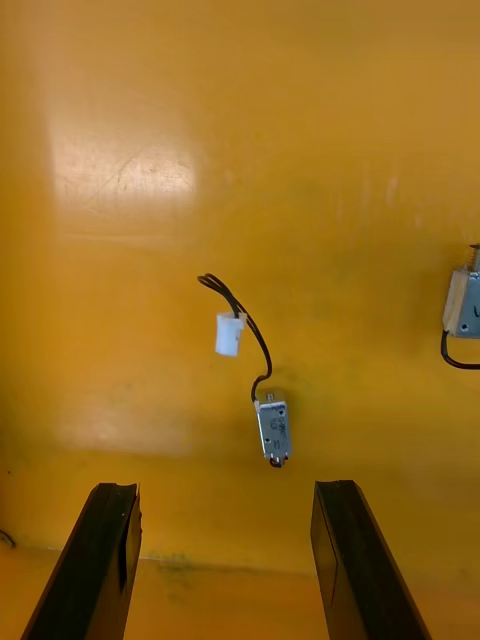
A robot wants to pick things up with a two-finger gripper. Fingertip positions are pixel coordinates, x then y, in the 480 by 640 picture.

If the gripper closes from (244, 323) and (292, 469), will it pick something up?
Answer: No

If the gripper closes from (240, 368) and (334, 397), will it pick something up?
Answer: No

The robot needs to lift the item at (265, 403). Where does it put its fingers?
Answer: [[226, 431], [319, 425]]

